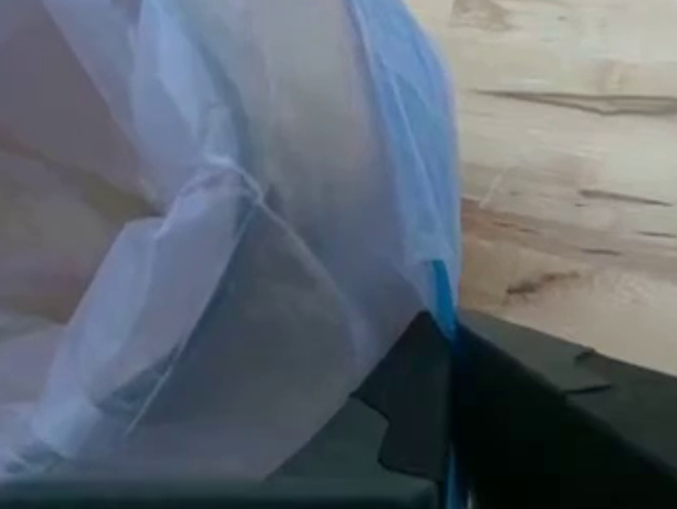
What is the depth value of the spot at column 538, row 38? 29.3 cm
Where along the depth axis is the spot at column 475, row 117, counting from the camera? 29.9 cm
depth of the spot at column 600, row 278 26.7 cm
